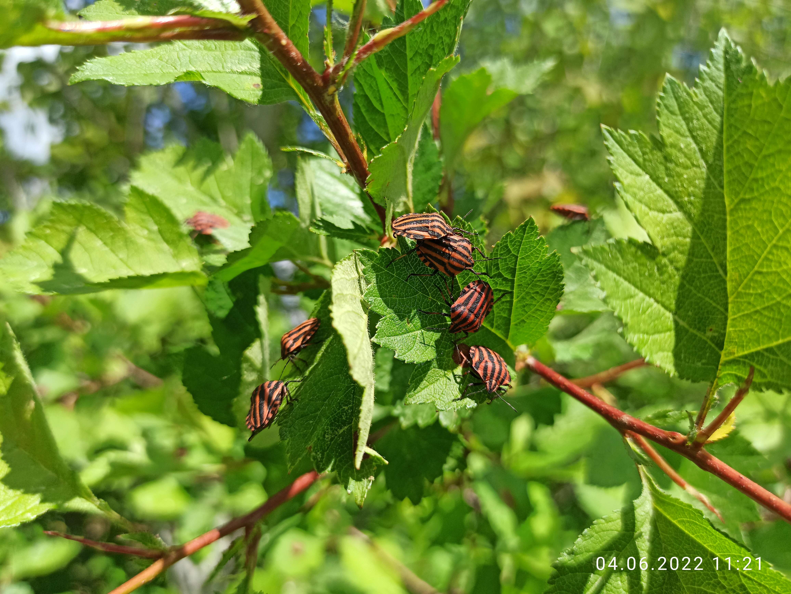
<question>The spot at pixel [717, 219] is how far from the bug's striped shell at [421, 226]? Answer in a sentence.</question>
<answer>The distance separating the bug's striped shell at [421, 226] and the spot at pixel [717, 219] is roughly 6 cm.</answer>
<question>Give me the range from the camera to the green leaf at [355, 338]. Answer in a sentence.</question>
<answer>The distance between the lens and the green leaf at [355, 338] is 9 cm.</answer>
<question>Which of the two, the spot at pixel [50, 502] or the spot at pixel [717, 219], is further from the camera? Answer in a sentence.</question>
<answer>Of the two, the spot at pixel [50, 502] and the spot at pixel [717, 219], the farther is the spot at pixel [50, 502].</answer>
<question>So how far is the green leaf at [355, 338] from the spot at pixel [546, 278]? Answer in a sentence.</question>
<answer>The green leaf at [355, 338] and the spot at pixel [546, 278] are 4 cm apart.</answer>
